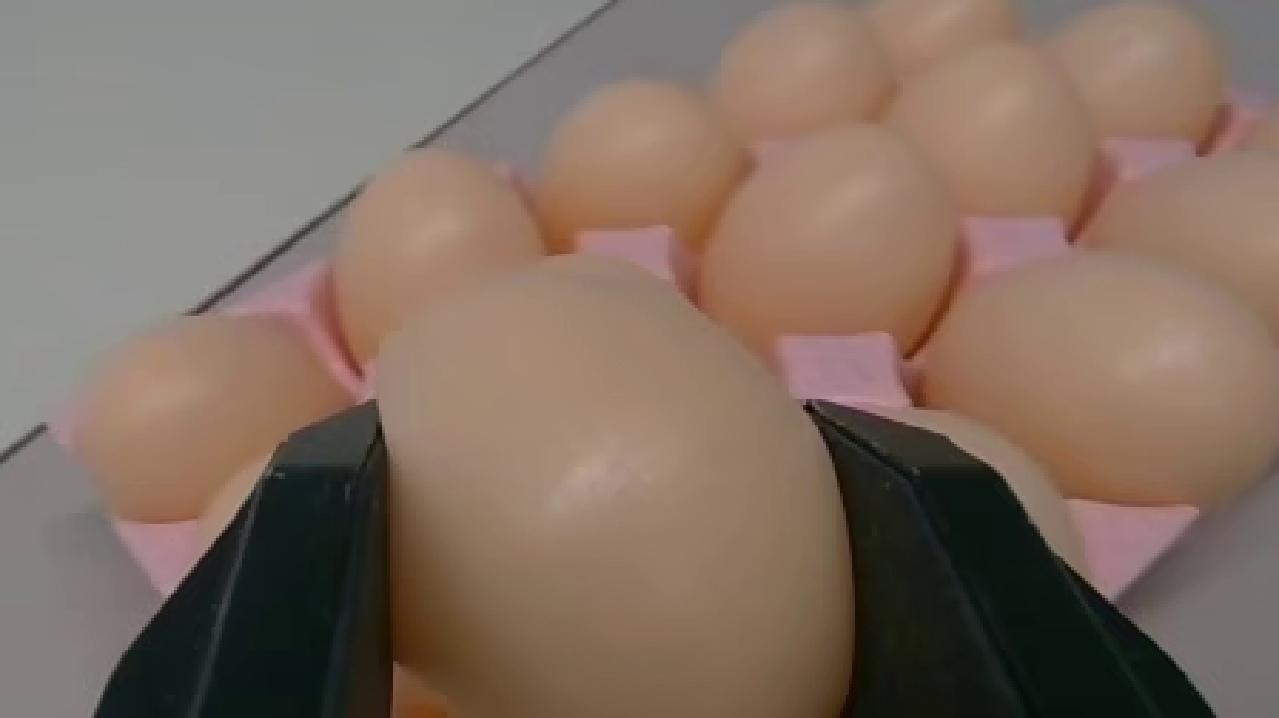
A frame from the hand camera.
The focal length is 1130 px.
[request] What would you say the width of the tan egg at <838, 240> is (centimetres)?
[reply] My estimate is 3.9 cm.
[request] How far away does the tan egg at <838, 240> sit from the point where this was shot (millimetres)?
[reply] Roughly 172 mm.
